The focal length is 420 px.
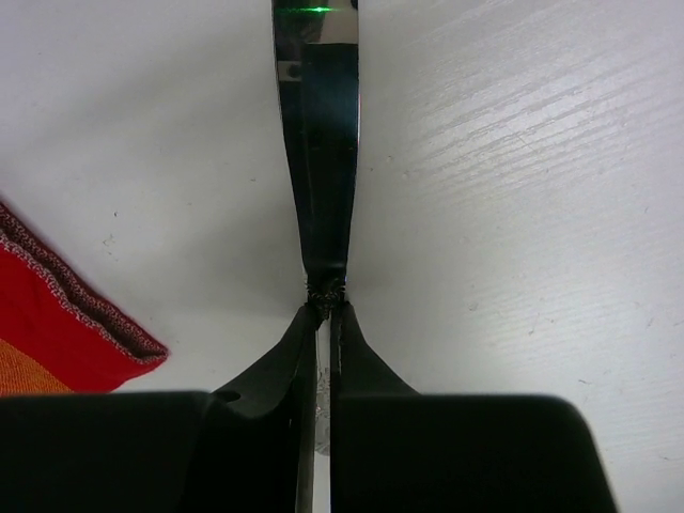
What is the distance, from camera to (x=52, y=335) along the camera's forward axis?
0.146 meters

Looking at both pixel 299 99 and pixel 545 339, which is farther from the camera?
pixel 545 339

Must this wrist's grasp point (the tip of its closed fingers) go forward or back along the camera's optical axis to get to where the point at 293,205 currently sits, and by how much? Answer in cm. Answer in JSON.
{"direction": "back", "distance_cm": 2.4}

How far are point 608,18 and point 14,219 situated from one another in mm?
171

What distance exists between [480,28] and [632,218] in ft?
0.234

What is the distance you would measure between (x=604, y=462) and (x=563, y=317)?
10.4cm

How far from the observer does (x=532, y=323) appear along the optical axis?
14.8 centimetres

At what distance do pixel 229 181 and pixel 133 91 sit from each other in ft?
0.107

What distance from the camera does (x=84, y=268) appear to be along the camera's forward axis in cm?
14.3

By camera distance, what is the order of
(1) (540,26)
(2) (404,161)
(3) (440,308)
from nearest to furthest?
(1) (540,26) < (2) (404,161) < (3) (440,308)

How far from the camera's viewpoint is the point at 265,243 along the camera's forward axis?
0.134 meters

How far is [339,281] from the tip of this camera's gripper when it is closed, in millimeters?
17

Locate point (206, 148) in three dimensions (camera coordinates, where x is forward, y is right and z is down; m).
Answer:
(0.116, -0.038, -0.031)

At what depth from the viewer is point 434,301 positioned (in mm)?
145

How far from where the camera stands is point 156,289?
0.485ft

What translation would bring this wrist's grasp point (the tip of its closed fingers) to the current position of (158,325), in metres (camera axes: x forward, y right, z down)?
(0.010, -0.065, 0.006)

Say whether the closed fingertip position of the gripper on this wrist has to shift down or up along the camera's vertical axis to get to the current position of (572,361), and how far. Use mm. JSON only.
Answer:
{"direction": "down", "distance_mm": 20}

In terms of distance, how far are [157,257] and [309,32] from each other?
86 mm

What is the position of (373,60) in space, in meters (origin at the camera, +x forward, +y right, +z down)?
(0.100, 0.007, -0.047)

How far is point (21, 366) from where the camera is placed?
0.534 ft

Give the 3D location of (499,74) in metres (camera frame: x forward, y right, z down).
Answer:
(0.100, 0.037, -0.044)

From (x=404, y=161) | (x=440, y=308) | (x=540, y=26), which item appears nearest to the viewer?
(x=540, y=26)

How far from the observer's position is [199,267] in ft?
0.463

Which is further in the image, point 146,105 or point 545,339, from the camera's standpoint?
point 545,339

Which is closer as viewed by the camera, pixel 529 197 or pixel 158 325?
pixel 529 197

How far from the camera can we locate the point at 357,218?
12.6 centimetres

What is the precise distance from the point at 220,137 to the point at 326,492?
0.295 feet
